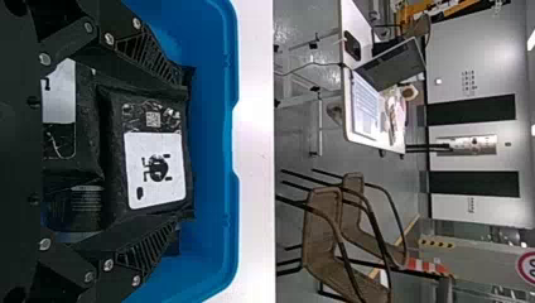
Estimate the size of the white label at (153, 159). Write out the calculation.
Actual size: about 6.7 cm
Endpoints: (152, 132), (157, 203)
Size in the image = sqrt((157 - 152)^2 + (203 - 132)^2) = 71 px
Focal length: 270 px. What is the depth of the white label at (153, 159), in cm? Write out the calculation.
Depth = focal length * actual size / size in the image = 270 * 6.7 / 71 = 25.5 cm
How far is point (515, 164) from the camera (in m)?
6.584
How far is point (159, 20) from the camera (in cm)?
31.0
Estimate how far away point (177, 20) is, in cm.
31.6
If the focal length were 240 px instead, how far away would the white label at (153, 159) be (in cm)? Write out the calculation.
Depth = focal length * actual size / size in the image = 240 * 6.7 / 71 = 22.6 cm
